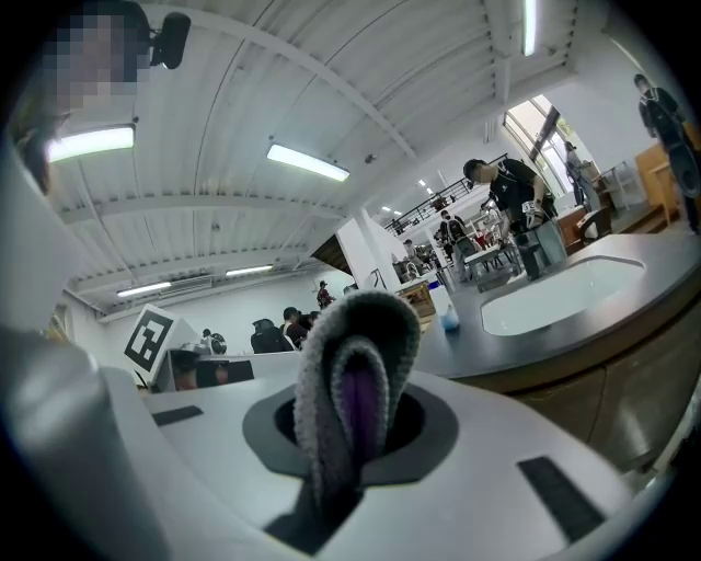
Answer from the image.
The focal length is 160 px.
Prompt: How far is the point at (369,197) from me, looking through this camera in m? Number only.
Response: 3.11

Prompt: What's the range from the camera to the point at (371,266) in m? Number only.
Response: 4.26

Prompt: Do you think the point at (272,228) or the point at (285,254) is closer to the camera?
Response: point at (272,228)

Prompt: Tell me the distance from the camera to the point at (241,266). Answer in m. Number only.
Response: 3.66

Prompt: How long would a straight line from the point at (241,266) to the point at (371,266) be in m? Number only.
Response: 3.32

